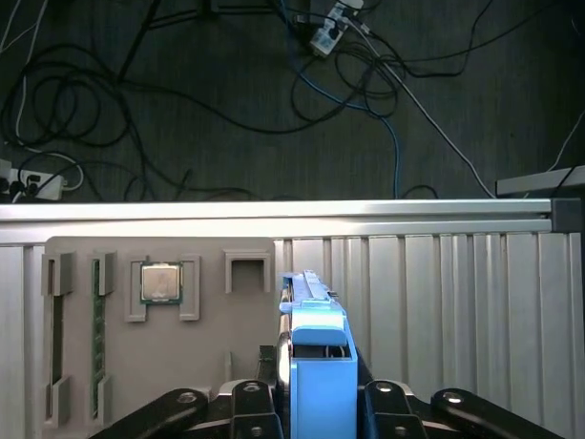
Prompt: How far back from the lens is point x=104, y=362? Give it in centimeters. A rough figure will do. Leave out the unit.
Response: 33

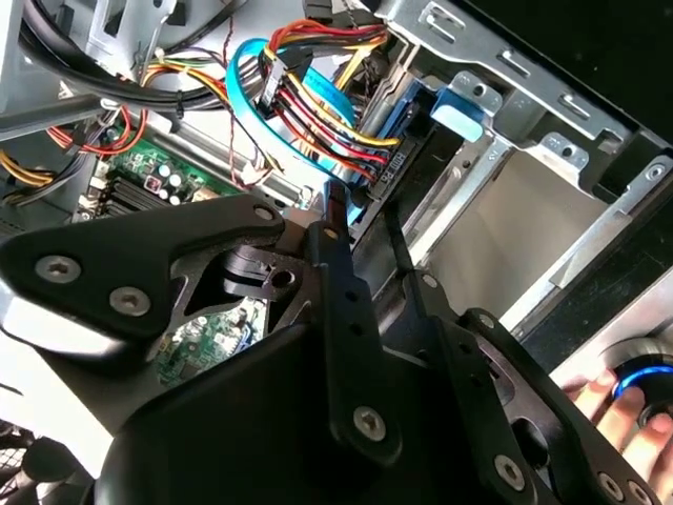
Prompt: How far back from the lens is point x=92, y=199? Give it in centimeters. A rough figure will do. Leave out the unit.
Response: 30

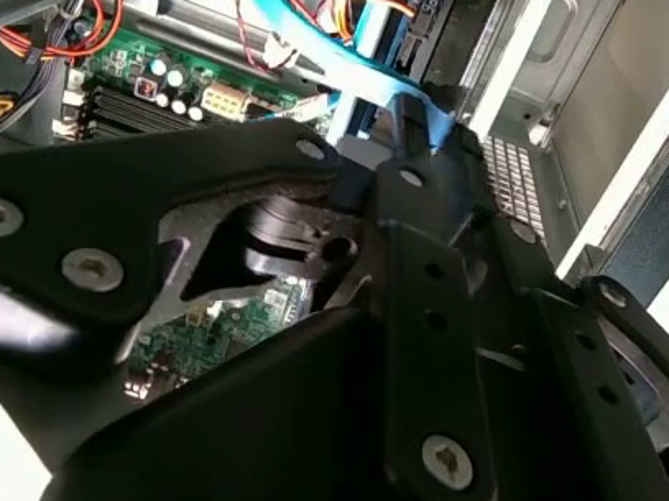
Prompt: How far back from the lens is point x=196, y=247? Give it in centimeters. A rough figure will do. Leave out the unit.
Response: 10

